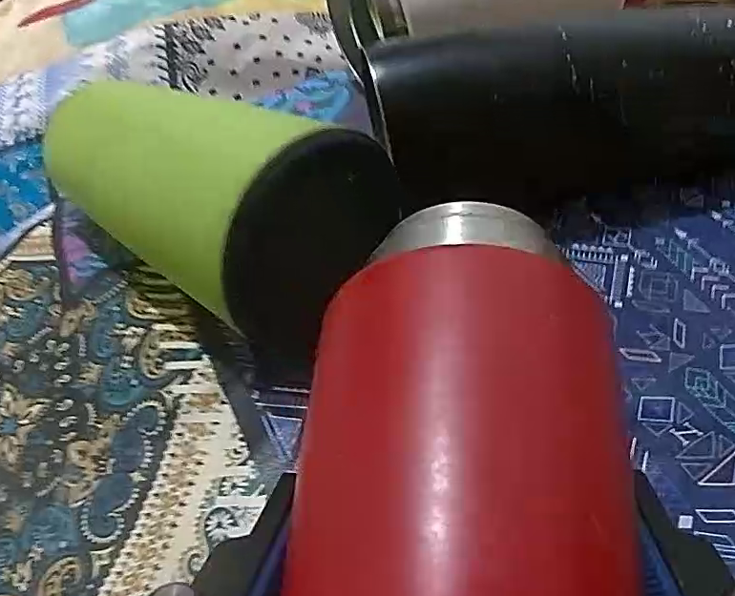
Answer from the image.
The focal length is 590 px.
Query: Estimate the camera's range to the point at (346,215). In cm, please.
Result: 16.1 cm
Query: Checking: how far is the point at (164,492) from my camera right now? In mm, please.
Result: 154 mm
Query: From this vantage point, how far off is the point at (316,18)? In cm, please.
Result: 50.4 cm
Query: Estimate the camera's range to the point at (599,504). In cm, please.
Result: 7.8 cm
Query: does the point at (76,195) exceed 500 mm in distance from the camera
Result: No
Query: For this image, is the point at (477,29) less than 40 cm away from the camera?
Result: Yes
